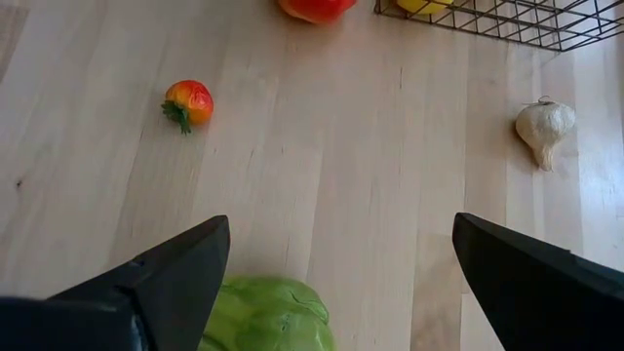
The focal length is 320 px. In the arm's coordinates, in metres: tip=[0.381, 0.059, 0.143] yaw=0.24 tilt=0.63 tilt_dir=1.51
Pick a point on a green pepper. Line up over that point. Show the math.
Green pepper: at (268, 314)
Going straight down, the gripper lands at: (283, 243)
Error right in the picture ≈ -0.015 m
Error up in the picture ≈ -0.044 m
Picture right, in the arm's axes = (cos(yaw), sin(yaw)) = (cos(0.24), sin(0.24)) = (0.971, 0.238)
Picture up, in the arm's axes = (-sin(yaw), cos(yaw)) = (-0.238, 0.971)
Move = error right × picture right + error up × picture up = -0.015 × (0.971, 0.238) + (-0.044) × (-0.238, 0.971) = (-0.004, -0.046) m
Target = tip + move = (0.381, 0.059) + (-0.004, -0.046) = (0.377, 0.013) m
Distance to move = √((-0.004)² + (-0.046)²) = 0.046 m
Lined up to begin with (within 0.02 m)? 0.046 ≥ 0.02, so no
